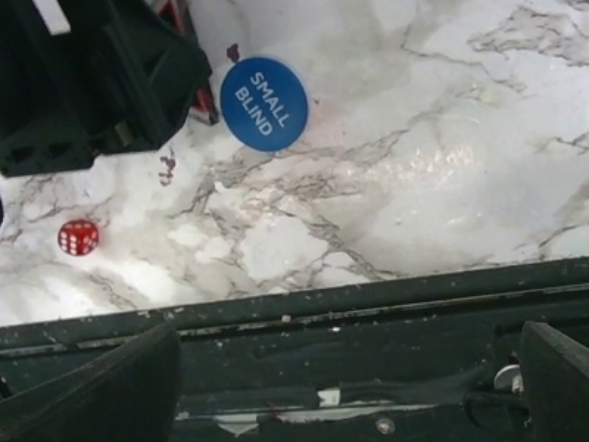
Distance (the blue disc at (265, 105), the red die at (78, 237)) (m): 0.157
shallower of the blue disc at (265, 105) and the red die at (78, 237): blue disc
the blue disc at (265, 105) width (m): 0.049
